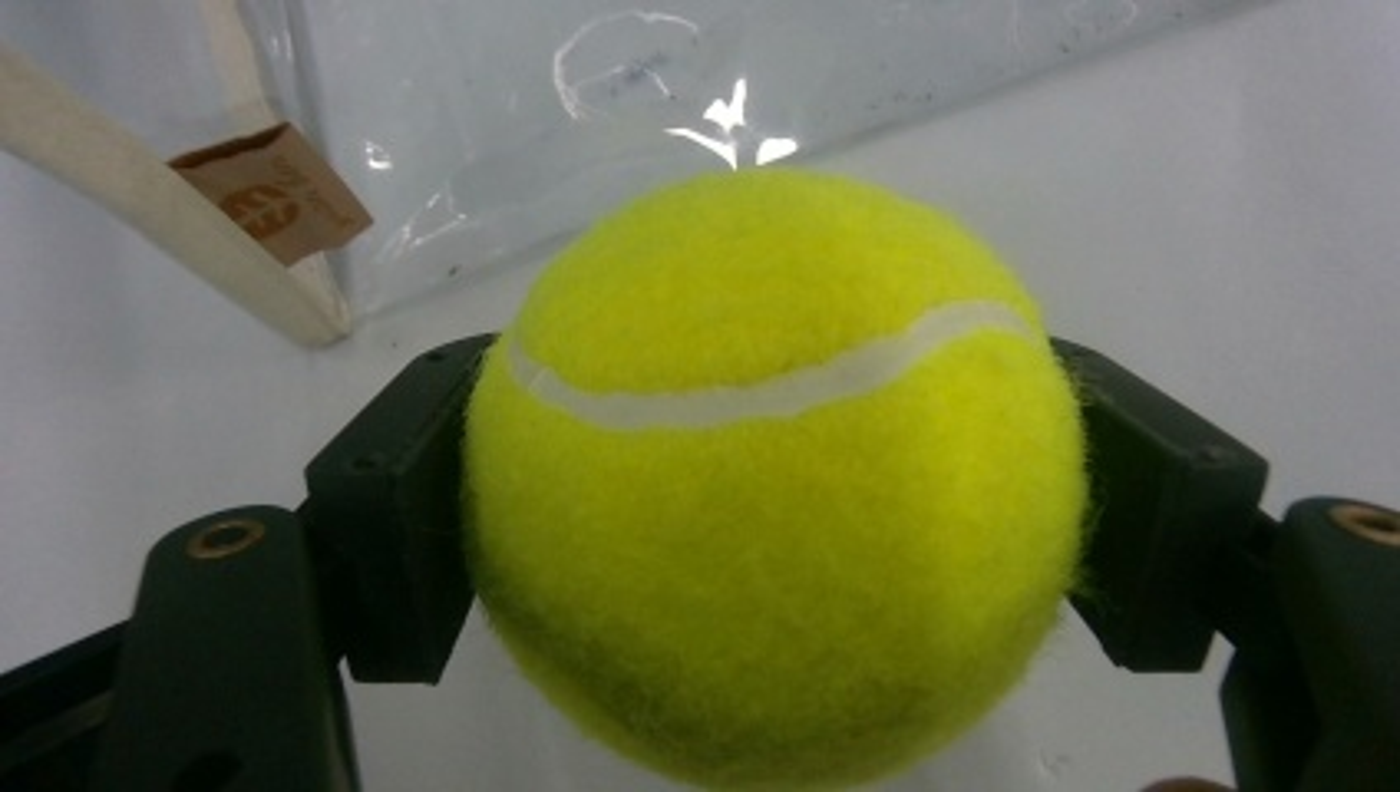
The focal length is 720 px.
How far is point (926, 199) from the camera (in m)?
0.15
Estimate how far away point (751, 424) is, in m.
0.06
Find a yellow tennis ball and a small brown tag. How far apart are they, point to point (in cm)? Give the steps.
Yellow tennis ball: pixel (774, 440), depth ≈ 6.3 cm
Small brown tag: pixel (265, 176), depth ≈ 11.1 cm
Offset in the image plane ≈ 8.3 cm
Depth offset = 11.1 - 6.3 = 4.8 cm
Distance = sqrt(offset in the image plane^2 + depth offset^2) = sqrt(8.3^2 + 4.8^2) = 9.6 cm
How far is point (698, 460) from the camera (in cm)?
6.3
